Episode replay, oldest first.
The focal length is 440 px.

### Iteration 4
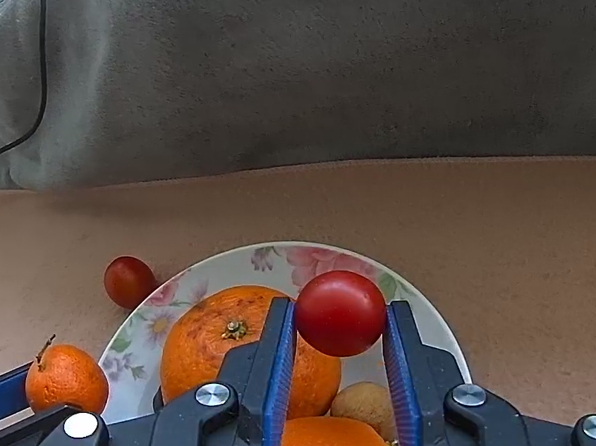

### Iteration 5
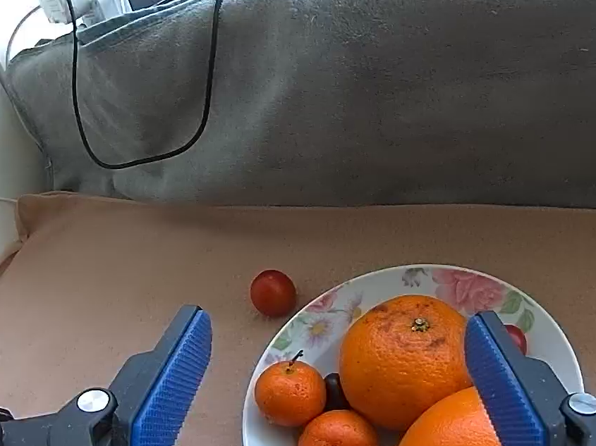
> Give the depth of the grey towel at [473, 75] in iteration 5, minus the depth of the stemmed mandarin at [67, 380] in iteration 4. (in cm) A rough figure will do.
10
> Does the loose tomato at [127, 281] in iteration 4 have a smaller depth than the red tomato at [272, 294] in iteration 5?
Yes.
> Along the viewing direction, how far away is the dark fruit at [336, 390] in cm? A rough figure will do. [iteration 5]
22
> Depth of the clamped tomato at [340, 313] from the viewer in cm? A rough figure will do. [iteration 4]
11
